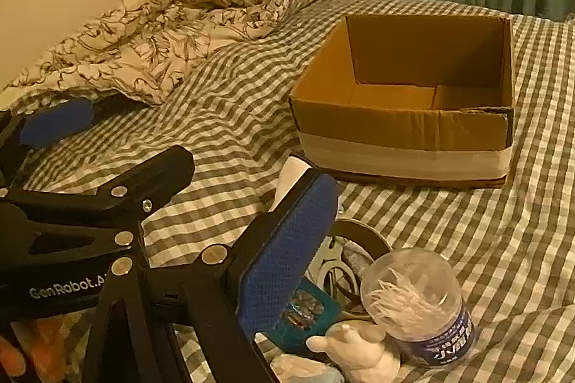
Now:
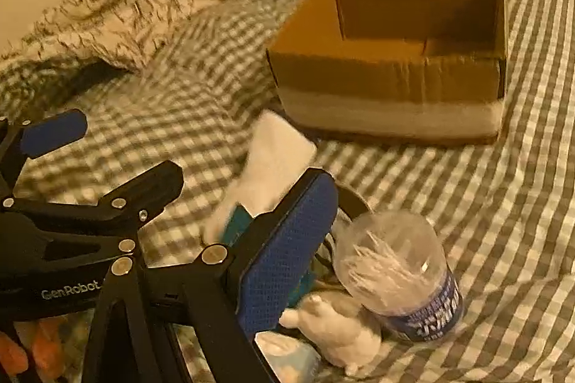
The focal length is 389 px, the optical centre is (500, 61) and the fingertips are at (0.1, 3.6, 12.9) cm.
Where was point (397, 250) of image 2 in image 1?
[415, 283]
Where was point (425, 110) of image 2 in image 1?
[438, 157]
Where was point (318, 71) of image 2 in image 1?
[339, 120]
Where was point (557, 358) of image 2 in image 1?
[560, 379]
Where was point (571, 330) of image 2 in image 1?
[573, 355]
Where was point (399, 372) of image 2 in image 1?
out of view
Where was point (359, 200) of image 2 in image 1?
[378, 237]
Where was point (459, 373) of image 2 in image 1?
out of view
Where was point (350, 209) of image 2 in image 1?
[372, 248]
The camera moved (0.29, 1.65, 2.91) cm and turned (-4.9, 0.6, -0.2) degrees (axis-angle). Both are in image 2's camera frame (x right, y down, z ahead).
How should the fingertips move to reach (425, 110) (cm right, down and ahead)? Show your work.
Match in image 1: (438, 157)
Lens distortion: too large to triangulate
Depth by eye ≈ 33.8 cm
Right of the camera ≈ -6.7 cm
Down from the camera ≈ 4.4 cm
From the fingertips = (right, down, depth) - fingertips = (-6.7, 4.4, 33.8) - (0.1, 3.6, 12.9) = (-6.8, 0.8, 20.9) cm
Is that point where the fingertips would close? no
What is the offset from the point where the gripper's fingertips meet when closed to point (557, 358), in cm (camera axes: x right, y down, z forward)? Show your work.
Match in image 1: (560, 379)
Lens distortion: too large to triangulate
Depth by eye ≈ 19.3 cm
Right of the camera ≈ 3.6 cm
Down from the camera ≈ 19.1 cm
From the fingertips = (right, down, depth) - fingertips = (3.6, 19.1, 19.3) - (0.1, 3.6, 12.9) = (3.5, 15.5, 6.4) cm
Is that point where the fingertips would close? no
